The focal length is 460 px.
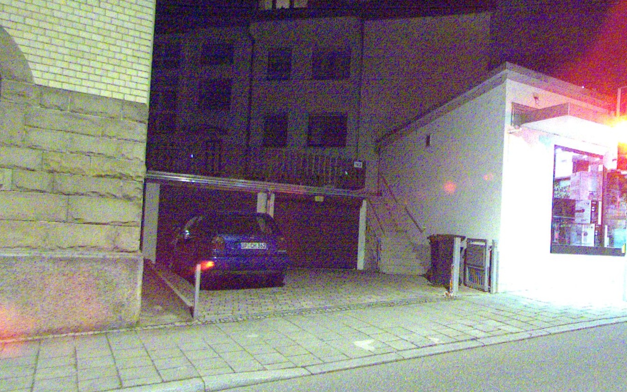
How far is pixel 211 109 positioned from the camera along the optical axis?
1988 cm

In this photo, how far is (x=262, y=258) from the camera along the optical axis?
27.0 ft

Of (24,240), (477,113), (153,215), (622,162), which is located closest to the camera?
(24,240)

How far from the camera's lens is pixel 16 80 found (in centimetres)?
533

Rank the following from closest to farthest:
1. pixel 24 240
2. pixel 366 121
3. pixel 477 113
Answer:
pixel 24 240, pixel 477 113, pixel 366 121

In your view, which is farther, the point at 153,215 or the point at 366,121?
the point at 366,121

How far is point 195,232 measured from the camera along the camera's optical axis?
27.8 ft

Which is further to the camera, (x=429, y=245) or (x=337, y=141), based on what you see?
(x=337, y=141)

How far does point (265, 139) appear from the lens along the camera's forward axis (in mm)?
19614

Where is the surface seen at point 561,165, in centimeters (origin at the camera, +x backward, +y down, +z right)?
(-1372, -92, 769)

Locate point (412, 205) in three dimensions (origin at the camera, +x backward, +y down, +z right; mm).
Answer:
(-13025, 263, 2864)

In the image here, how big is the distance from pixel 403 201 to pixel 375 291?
5834 millimetres

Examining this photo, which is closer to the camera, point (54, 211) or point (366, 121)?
point (54, 211)

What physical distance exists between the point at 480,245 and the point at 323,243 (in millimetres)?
5591

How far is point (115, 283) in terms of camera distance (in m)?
5.61

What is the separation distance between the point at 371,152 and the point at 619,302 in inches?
429

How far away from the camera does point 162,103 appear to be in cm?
2248

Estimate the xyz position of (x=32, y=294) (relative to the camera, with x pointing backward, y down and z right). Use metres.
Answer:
(-5.25, 1.04, -3.07)

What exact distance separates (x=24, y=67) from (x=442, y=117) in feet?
29.0

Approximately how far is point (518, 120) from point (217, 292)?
21.3 ft

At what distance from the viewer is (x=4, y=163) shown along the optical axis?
5.24 meters

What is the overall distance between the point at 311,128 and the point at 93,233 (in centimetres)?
1497

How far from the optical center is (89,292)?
5421 mm
